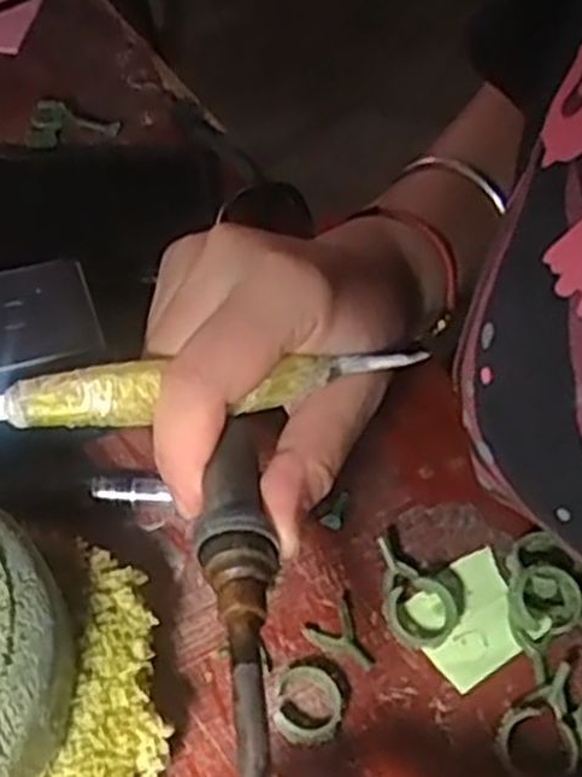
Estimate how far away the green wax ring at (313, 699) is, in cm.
29.0
